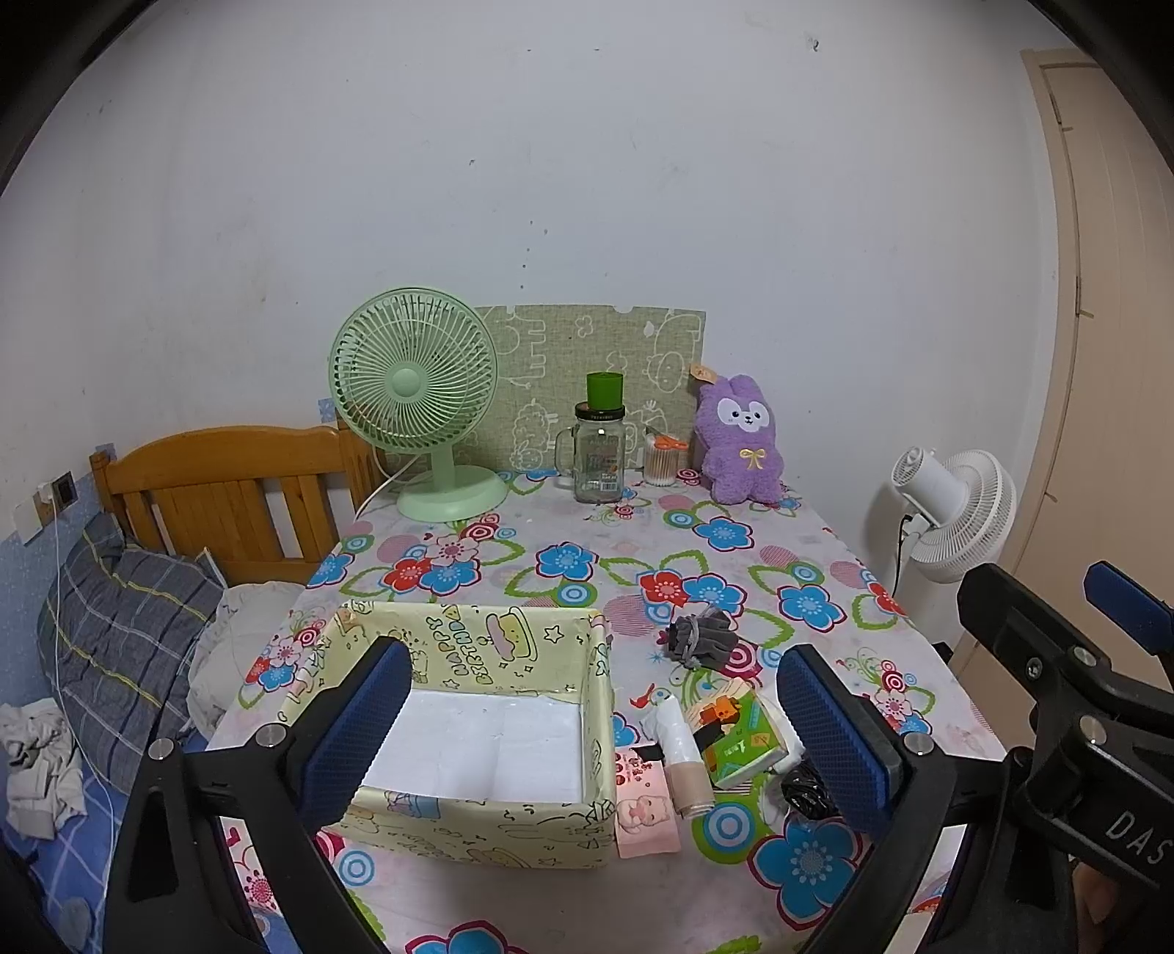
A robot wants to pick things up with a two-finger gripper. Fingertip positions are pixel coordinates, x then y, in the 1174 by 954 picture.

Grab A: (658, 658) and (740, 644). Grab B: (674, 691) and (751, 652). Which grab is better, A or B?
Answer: A

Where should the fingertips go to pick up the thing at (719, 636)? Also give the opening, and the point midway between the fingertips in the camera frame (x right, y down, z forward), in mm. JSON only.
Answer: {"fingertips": [[655, 641], [745, 658]], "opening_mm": 86, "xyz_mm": [100, 126, 394]}

